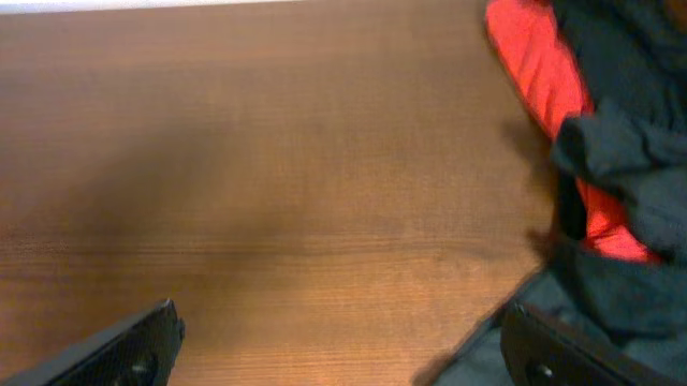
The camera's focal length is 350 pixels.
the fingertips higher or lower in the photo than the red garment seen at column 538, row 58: lower
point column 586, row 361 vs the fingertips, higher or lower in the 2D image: lower
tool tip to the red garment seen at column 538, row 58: 0.414 meters
